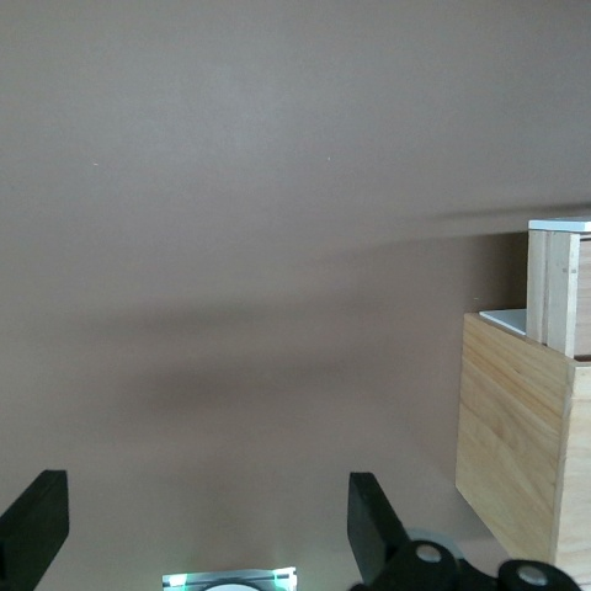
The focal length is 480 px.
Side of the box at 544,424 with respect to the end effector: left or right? right
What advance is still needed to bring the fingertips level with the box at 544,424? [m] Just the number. 0.285
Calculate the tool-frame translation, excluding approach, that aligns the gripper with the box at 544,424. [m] 0.303 to the right; 0.082 down
